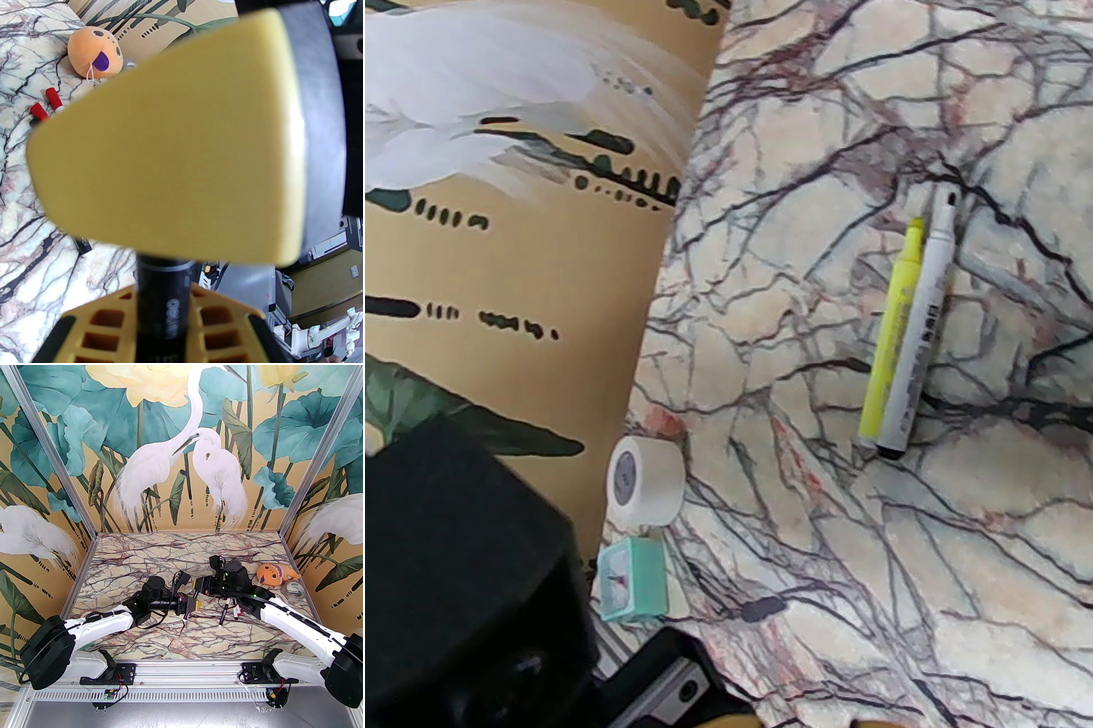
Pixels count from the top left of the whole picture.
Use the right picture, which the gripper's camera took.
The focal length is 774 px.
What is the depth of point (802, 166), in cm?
52.2
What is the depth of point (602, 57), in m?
0.703
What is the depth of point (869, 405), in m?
0.394
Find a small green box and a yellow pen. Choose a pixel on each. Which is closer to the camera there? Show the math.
Small green box: at (626, 578), depth ≈ 54.1 cm
Yellow pen: at (893, 335), depth ≈ 39.2 cm
Compare the depths: 39.2 < 54.1
Closer to the camera: yellow pen
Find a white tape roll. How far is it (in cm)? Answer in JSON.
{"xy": [647, 478], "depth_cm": 54.1}
